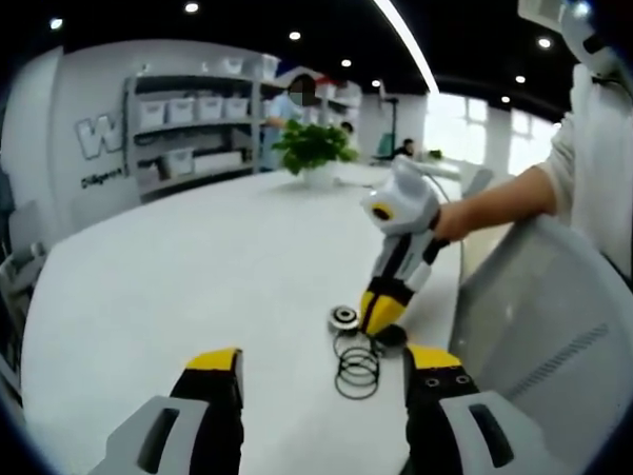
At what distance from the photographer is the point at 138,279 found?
32.2 centimetres

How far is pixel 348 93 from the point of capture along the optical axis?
3653 millimetres

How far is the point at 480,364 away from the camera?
186mm

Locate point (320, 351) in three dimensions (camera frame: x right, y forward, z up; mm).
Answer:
(5, 226, -126)

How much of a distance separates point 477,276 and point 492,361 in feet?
0.559

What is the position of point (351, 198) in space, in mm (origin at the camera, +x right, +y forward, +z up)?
(131, 829, 147)

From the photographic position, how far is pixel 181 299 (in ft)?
0.949

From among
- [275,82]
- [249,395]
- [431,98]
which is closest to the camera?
[249,395]

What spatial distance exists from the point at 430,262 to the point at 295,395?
0.651 ft

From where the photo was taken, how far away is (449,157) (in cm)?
377.3

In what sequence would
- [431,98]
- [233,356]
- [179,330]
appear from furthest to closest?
[431,98]
[179,330]
[233,356]

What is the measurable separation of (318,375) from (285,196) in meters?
0.719

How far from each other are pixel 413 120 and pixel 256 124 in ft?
11.301

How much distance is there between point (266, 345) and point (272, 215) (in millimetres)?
457

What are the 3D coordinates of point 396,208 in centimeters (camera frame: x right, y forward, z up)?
(8.6, 23.0, 3.2)

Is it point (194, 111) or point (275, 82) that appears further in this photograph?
point (275, 82)

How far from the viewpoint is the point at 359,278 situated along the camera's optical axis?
358 millimetres

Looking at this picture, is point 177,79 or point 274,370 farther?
point 177,79

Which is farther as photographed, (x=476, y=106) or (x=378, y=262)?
(x=476, y=106)

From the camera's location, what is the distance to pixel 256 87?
211.8 cm

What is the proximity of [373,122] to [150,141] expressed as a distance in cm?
433.9

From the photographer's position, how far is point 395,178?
22.8cm

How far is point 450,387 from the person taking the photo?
63mm
